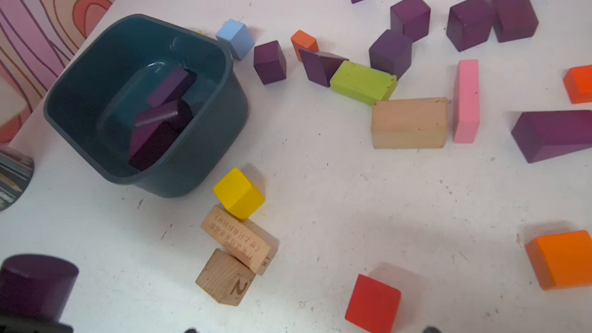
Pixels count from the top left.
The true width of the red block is 1.2 inches.
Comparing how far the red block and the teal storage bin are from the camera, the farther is the teal storage bin.
